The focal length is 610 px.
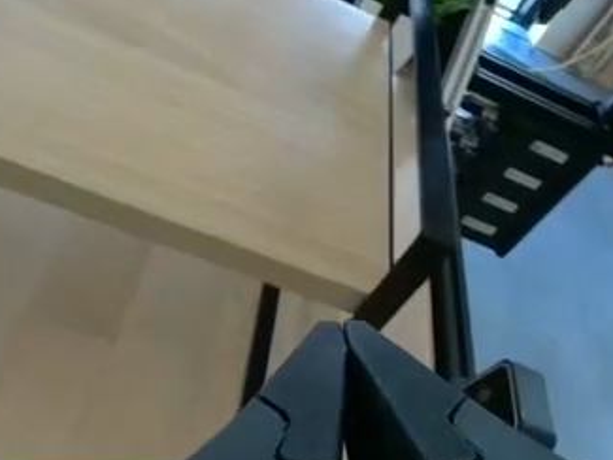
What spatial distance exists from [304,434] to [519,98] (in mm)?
677

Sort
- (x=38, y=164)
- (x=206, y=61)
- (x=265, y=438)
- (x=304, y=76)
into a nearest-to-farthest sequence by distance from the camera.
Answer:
(x=265, y=438) < (x=38, y=164) < (x=206, y=61) < (x=304, y=76)

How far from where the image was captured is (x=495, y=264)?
2.007m

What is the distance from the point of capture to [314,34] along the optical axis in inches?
11.43

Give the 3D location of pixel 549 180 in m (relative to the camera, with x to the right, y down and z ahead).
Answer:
(0.285, -0.058, 0.729)

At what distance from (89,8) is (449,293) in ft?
1.003

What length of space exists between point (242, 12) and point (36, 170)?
144 mm

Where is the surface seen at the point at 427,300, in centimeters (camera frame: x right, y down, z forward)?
(8.4, 5.0, 43.4)

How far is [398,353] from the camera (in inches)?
3.59

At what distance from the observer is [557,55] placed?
3.376 metres

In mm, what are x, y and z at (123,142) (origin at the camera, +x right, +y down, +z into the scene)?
(-58, -28, 191)

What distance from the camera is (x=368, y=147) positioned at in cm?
24.5

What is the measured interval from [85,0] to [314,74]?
0.097 m

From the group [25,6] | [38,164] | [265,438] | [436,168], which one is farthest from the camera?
[25,6]

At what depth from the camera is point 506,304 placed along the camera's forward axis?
1.885 meters

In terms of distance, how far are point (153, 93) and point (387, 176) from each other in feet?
0.303

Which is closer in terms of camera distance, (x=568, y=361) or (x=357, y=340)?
(x=357, y=340)

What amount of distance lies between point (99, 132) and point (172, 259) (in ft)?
0.579

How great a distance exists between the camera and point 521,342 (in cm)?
179.1

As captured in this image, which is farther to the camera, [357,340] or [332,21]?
[332,21]

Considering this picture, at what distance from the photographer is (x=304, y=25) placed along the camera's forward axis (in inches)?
11.51

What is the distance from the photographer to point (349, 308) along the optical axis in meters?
0.197

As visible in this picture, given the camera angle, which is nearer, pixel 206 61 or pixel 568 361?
pixel 206 61
